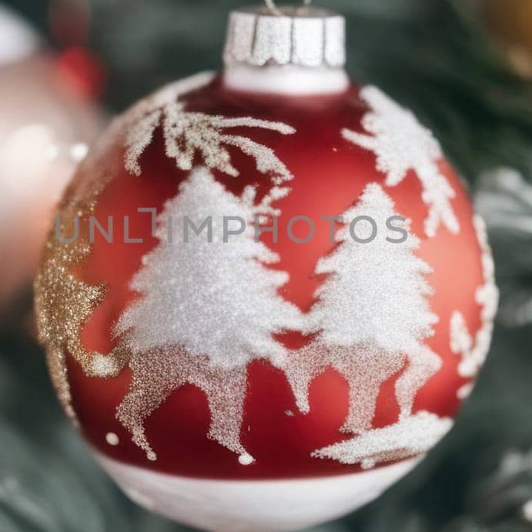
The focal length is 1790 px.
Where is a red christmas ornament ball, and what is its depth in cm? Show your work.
Pixel: (267, 288)
Edges: (226, 530), (311, 17)
Apparent size = √((311 - 226)² + (530 - 17)²) = 520 px
True size ≈ 9.2 cm
Distance from the camera = focal length × true size / apparent size = 1790 × 9.2 / 520 = 31.7 cm
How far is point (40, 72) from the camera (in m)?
0.417
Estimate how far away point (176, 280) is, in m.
0.310
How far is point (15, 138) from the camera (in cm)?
40.7
